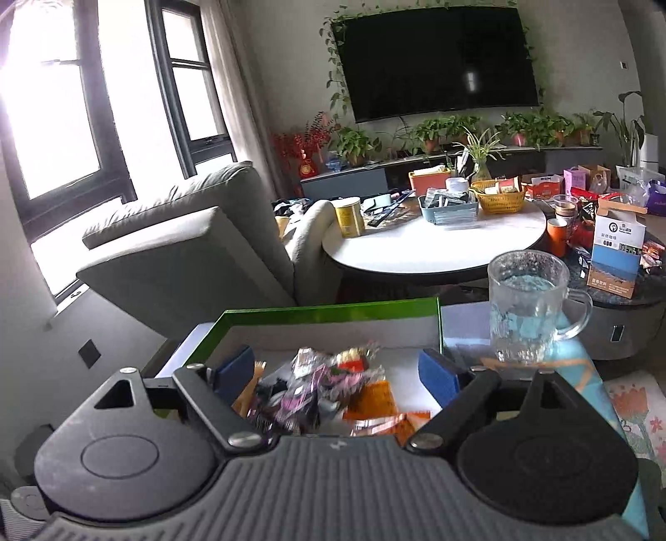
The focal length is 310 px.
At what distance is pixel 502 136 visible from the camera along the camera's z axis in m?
2.080

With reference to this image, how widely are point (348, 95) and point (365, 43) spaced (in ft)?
1.577

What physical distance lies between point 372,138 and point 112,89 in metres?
1.955

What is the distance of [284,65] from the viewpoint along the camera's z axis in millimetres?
2125

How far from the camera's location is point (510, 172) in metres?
2.081

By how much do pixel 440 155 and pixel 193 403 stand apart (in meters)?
2.424

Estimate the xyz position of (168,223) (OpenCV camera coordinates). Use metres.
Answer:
(-0.354, -0.112, 0.578)

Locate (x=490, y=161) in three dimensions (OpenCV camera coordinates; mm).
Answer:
(1189, -896, 2068)

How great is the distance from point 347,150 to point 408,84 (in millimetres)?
753

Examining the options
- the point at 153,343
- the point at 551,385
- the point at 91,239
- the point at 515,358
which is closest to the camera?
the point at 551,385

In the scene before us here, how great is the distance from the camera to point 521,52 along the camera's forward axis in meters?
1.676

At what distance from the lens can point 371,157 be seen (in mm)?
2333

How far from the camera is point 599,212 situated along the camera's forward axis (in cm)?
52.3

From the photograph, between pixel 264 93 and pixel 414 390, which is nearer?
pixel 414 390

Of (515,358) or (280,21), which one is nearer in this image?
(515,358)

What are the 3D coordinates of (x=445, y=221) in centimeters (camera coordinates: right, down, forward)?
(33.0, -16.8, 88.9)

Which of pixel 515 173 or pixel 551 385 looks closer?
pixel 551 385

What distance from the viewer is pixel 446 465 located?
47mm

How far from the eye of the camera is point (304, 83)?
2.190 meters

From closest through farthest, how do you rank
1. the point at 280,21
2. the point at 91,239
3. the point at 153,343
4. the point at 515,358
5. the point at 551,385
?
the point at 551,385 < the point at 515,358 < the point at 91,239 < the point at 153,343 < the point at 280,21

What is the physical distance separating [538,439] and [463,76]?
2660mm

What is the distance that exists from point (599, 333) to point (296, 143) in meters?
2.380

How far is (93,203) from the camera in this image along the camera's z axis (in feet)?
3.460
